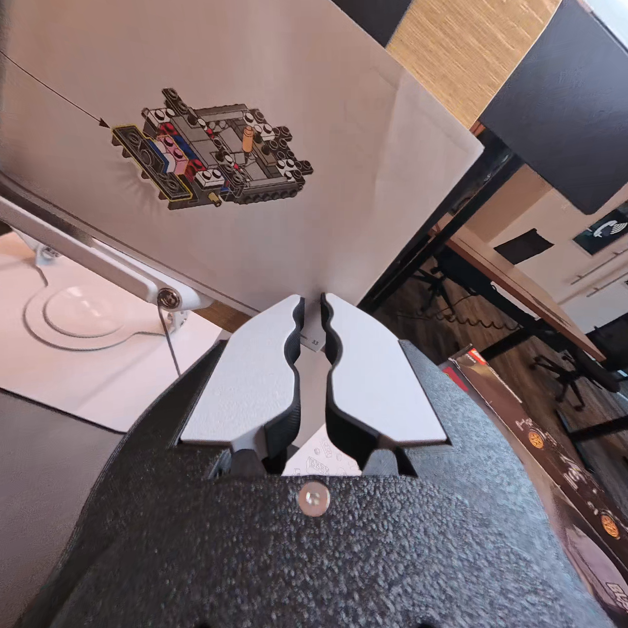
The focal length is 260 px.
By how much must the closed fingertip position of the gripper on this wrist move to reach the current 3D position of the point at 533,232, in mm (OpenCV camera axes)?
(1884, -692, 2115)

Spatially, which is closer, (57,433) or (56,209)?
(56,209)

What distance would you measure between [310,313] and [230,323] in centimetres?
5.0

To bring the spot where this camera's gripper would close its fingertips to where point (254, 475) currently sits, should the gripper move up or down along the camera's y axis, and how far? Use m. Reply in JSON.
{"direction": "down", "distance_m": 0.042}

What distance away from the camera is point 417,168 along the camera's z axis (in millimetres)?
108

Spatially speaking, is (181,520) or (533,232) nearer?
(181,520)

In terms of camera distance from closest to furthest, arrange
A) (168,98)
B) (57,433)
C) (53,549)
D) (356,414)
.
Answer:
(356,414), (168,98), (53,549), (57,433)

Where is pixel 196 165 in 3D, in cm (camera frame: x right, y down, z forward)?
(-4.9, -6.2, 10.9)

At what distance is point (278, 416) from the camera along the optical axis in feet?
0.225

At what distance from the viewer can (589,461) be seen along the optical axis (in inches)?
89.77

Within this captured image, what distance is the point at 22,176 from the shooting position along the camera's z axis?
4.43 inches

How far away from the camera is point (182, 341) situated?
0.288 metres

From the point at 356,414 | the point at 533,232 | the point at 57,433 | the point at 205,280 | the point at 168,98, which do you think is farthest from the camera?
the point at 533,232

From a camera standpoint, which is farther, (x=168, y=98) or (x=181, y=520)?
(x=168, y=98)

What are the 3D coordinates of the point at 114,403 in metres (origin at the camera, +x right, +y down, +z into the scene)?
(-0.168, 0.076, 0.222)

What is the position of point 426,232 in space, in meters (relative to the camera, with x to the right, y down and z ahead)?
(0.089, -0.064, 0.209)

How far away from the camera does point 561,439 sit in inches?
90.35

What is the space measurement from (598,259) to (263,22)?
5.571 metres

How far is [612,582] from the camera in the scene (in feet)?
0.734

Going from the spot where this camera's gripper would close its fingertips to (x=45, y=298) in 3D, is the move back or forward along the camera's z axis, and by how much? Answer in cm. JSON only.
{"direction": "forward", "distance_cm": 9.6}

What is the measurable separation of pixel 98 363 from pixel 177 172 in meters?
0.211

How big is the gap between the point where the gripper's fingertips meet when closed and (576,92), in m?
0.241

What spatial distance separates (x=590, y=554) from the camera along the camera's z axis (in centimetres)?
23.1

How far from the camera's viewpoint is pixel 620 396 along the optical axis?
4181 millimetres

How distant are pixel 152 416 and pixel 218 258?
3.10 inches

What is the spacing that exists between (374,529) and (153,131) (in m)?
0.144

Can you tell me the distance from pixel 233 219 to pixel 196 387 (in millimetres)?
76
